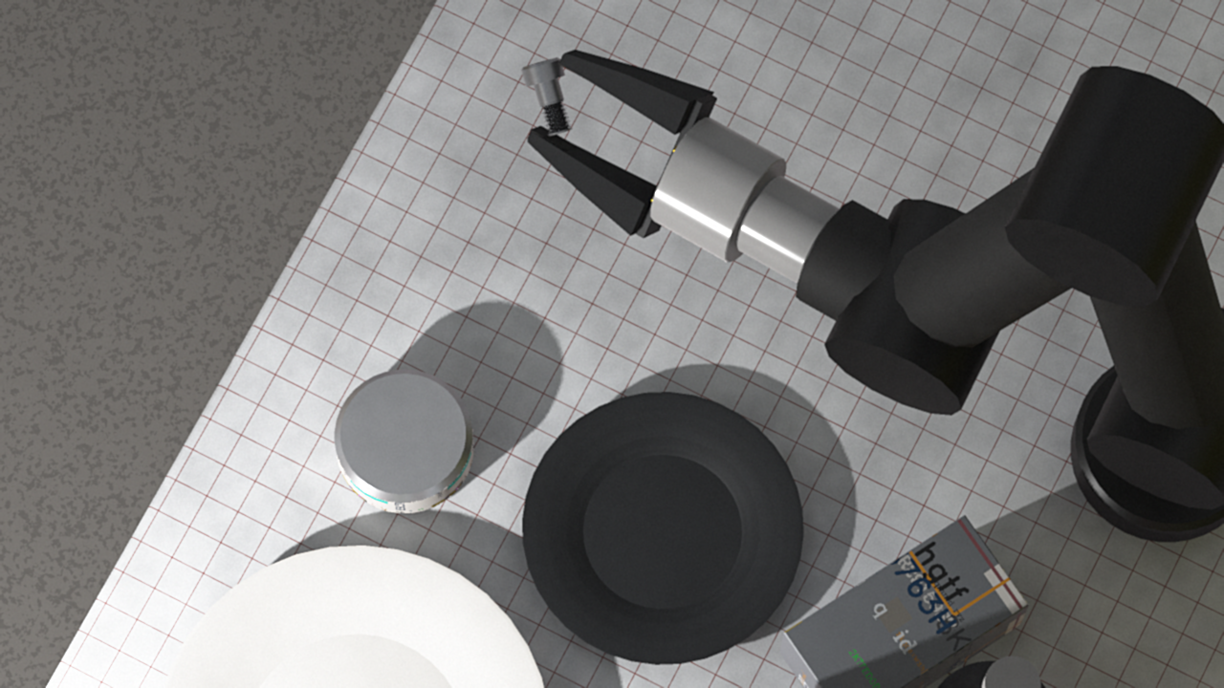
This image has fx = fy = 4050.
**Question:** What distance separates the plate at <663, 527> from the camera? A rough figure will do.
**Answer:** The depth of the plate at <663, 527> is 2.5 m.

**Question:** Find the distance between the bolt at <548, 92> and the camera. A rough figure will do.
**Answer:** The distance between the lens and the bolt at <548, 92> is 2.4 m.

**Question:** Looking at this photo, what's the depth of the box at <909, 617>? A rough figure will do.
**Answer:** The box at <909, 617> lies at roughly 2.4 m from the camera.

**Question:** camera to the can at <404, 440> distance pls
A rough figure will do.
**Answer:** From the look of it, the can at <404, 440> is 2.5 m from the camera.

**Question:** Would the point at <1162, 520> be farther from the viewpoint than the point at <1136, 85>? True or false?
**Answer:** true

**Question:** How far back from the lens is the point at <140, 546>? A rough figure will do.
**Answer:** The distance between the lens and the point at <140, 546> is 2.5 m.

**Question:** I'd like the distance from the camera to the point at <723, 522>. A rough figure will do.
**Answer:** The camera is separated from the point at <723, 522> by 2.5 m.

**Question:** Using depth, how far is the box at <909, 617> from the can at <404, 440>? A rough figure will do.
**Answer:** A string stretched from the box at <909, 617> to the can at <404, 440> would measure 0.3 m.

